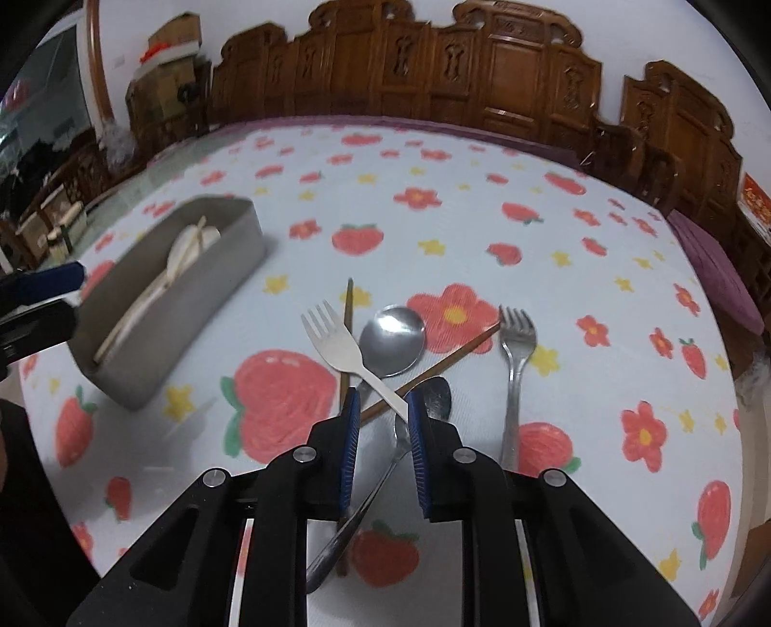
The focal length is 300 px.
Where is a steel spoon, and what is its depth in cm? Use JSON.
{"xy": [393, 338], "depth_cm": 19.4}
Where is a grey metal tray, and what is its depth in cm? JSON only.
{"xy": [203, 270], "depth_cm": 19.6}
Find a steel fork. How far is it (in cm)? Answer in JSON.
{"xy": [516, 347], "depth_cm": 18.4}
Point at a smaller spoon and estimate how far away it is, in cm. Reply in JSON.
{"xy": [436, 393], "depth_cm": 16.5}
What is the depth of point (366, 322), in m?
0.216
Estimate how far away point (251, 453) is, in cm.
15.5
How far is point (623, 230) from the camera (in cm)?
31.4
